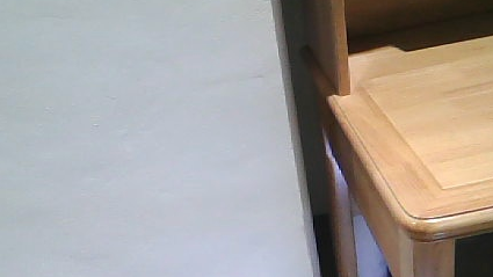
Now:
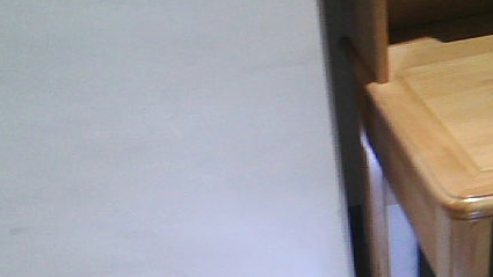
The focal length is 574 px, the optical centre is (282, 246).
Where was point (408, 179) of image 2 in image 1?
[370, 195]
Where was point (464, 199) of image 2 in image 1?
[426, 220]
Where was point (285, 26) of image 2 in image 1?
[240, 37]
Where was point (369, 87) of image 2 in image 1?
[331, 99]
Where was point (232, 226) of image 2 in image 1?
[193, 244]
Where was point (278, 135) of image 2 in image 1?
[237, 149]
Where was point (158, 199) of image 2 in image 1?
[113, 219]
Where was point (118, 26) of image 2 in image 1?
[63, 39]
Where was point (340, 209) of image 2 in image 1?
[304, 224]
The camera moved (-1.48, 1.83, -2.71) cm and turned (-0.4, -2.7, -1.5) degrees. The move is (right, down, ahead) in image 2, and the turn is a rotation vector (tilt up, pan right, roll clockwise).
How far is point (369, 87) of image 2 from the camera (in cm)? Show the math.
Match in image 1: (331, 99)
Lens distortion: small
Corrected for the turn = (331, 99) rotated by (0.4, 2.7, 1.5) degrees = (362, 96)
Parallax in y = 96 − 87 = 9 px, too small to triangulate
Depth ≈ 75.4 cm
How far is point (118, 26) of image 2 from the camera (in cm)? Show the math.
Match in image 1: (63, 39)
Lens distortion: small
Corrected for the turn = (63, 39) rotated by (0.4, 2.7, 1.5) degrees = (98, 33)
Parallax in x = 98 − 118 = -20 px
Pixels from centre = 98 − 282 = -184 px
Depth = (focal length × move right − pixels from centre × move ahead) ÷ parallax = (574 × (-1.48) − (-184) × (-2.71)) ÷ (-20) = (-849.52 − 498.64) ÷ (-20) = -1348.16 ÷ (-20) = 67.4 cm
